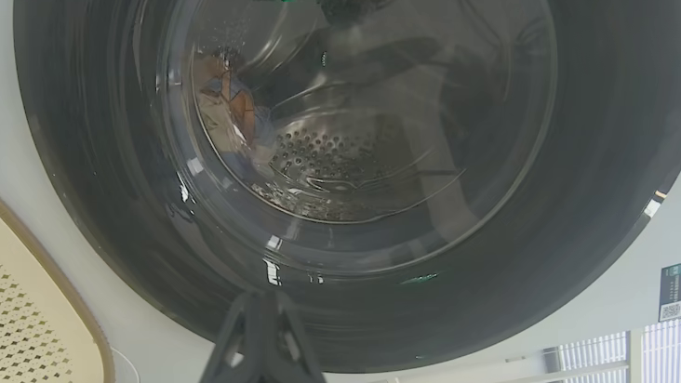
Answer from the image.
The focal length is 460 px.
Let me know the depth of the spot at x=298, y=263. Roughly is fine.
422 mm.
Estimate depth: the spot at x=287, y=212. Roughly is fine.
430 mm.
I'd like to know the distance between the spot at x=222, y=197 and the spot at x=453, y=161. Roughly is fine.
202 mm.
